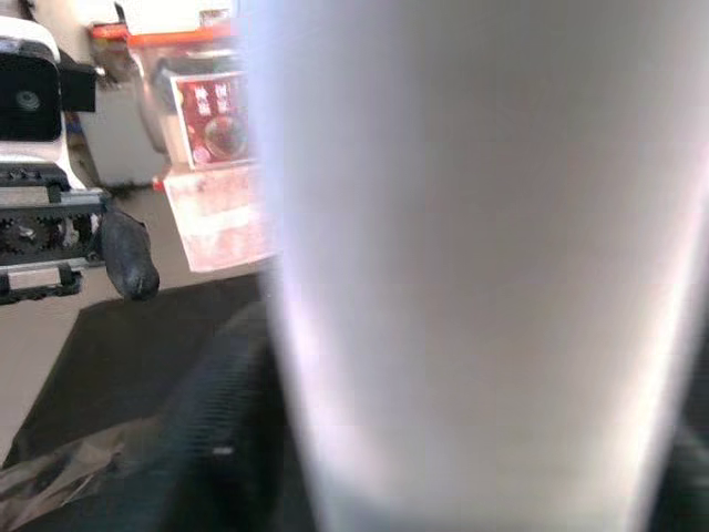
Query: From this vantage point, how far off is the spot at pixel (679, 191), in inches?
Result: 1.9 in.
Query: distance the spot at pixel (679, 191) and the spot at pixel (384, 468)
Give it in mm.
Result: 49 mm.
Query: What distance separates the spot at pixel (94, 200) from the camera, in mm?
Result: 207 mm.
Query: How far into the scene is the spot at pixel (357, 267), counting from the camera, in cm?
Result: 5.5 cm.
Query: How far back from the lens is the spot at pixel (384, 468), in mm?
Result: 61 mm.
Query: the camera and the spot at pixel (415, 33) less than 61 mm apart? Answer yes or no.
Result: Yes.
